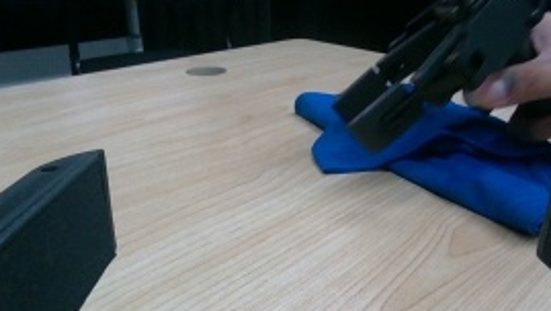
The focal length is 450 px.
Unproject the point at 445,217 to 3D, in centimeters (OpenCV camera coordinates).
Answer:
(9.6, 3.5, 24.7)

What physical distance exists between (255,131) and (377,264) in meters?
0.18

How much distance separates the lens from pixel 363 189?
27.7 centimetres

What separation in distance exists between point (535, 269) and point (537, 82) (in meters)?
0.11

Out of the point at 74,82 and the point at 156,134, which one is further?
the point at 74,82

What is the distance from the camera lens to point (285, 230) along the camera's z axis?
0.24 m

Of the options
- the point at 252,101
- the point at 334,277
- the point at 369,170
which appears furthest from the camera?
the point at 252,101

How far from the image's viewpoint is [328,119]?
14.05 inches

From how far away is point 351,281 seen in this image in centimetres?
20.0

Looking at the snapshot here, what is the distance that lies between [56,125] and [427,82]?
1.004 feet

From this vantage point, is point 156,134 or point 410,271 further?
point 156,134

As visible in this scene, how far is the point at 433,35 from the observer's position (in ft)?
0.94

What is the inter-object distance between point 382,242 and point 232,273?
7.8 cm

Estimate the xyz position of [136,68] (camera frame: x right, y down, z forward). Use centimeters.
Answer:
(-17.7, -11.1, 56.9)

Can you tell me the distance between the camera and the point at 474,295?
19.0 cm

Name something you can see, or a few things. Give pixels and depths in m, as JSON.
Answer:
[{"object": "table", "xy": [158, 217], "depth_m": 0.250}]

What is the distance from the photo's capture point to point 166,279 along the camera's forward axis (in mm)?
202

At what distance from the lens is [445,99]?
0.24 m
